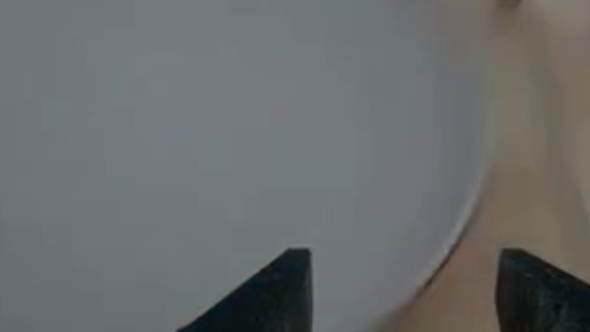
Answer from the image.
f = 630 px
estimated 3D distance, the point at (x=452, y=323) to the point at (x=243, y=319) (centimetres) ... 13.6
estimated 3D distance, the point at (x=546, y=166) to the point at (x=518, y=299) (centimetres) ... 18.9
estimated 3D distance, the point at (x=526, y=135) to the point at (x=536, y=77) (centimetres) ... 4.6
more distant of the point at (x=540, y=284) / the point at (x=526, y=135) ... point at (x=526, y=135)
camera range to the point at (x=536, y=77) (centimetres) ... 30.5
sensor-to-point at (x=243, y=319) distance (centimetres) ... 7.9
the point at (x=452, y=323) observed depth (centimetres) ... 19.8
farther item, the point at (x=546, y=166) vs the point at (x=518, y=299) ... point at (x=546, y=166)
